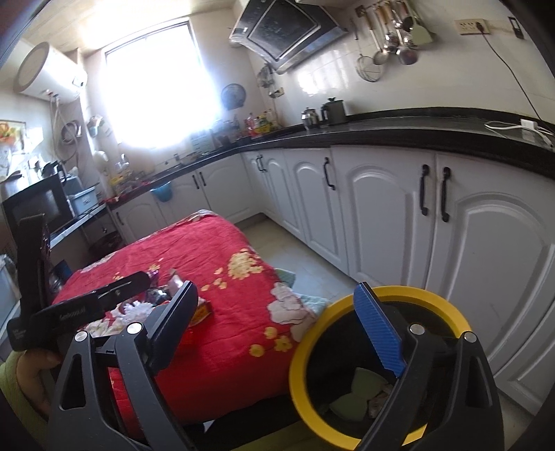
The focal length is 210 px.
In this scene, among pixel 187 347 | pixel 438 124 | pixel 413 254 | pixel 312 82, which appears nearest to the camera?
pixel 187 347

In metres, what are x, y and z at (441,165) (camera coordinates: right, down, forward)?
(0.355, -0.133, 0.338)

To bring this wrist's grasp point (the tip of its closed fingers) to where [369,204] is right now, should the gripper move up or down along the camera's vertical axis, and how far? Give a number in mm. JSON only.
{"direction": "up", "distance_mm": 111}

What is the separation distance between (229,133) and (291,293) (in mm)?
2109

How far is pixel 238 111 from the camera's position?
6.863 ft

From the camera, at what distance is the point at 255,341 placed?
0.252 meters

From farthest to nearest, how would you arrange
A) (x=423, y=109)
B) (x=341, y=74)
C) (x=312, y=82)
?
(x=312, y=82)
(x=341, y=74)
(x=423, y=109)

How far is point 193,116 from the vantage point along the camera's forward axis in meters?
1.960

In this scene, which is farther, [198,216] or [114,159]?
[114,159]

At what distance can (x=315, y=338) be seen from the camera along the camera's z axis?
11.44 inches

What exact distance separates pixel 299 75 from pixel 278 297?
174.5 centimetres

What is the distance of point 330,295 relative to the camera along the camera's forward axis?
0.996m

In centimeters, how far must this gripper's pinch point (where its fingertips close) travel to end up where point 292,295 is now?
20.7

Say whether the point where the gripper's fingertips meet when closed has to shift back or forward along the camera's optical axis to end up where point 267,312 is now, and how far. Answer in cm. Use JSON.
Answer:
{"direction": "forward", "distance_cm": 15.9}

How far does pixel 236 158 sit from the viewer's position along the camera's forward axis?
176.2 cm

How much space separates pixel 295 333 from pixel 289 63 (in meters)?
1.793

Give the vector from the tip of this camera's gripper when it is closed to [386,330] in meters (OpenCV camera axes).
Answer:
(0.046, 0.007, -0.055)

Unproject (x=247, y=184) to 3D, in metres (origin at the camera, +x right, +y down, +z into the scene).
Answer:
(-0.252, -0.386, 1.859)

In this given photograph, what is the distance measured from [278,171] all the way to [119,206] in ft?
4.502

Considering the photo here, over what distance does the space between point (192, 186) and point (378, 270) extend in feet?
5.031

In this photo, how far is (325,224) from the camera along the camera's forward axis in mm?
963

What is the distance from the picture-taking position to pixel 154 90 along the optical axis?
5.537ft

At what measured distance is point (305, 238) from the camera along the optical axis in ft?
4.183

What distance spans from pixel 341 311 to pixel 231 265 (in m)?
0.225

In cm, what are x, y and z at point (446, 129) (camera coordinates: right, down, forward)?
(33.3, -19.2, 28.2)

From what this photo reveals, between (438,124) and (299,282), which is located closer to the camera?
(438,124)

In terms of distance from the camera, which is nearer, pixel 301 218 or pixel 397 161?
pixel 397 161
